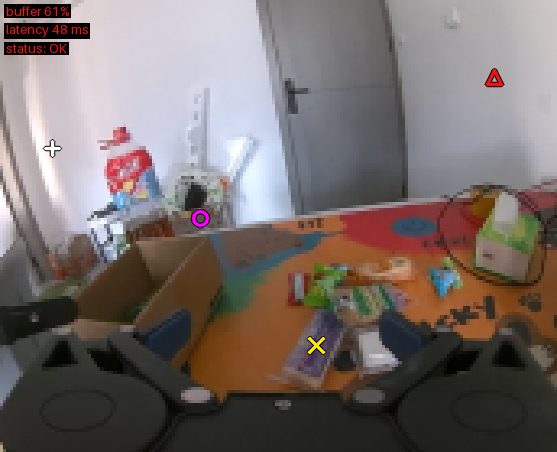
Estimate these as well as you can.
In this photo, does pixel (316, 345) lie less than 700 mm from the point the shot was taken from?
yes

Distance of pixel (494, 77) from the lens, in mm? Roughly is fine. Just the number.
769

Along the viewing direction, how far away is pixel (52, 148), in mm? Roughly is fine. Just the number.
1976

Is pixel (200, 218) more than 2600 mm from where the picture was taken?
no

